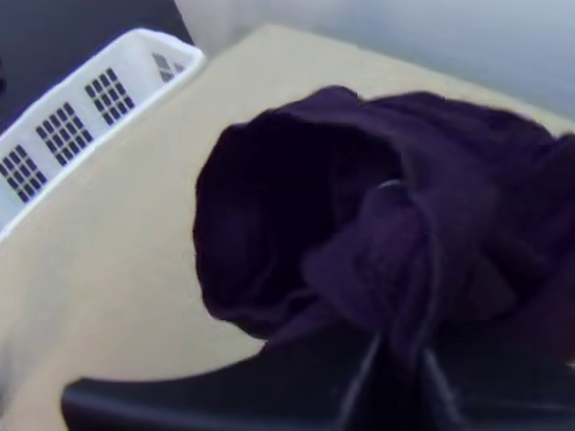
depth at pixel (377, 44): 31 in
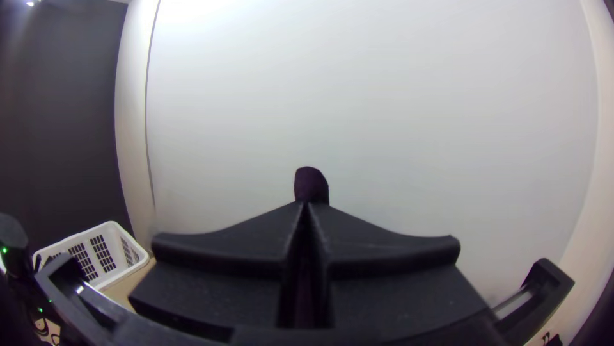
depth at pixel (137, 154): 37 in
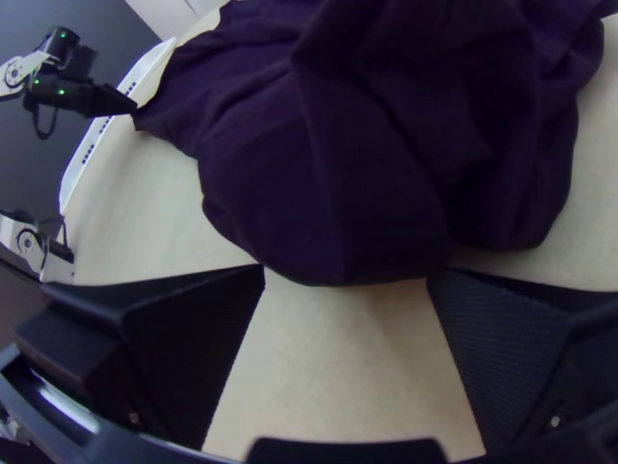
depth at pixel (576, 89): 4 in
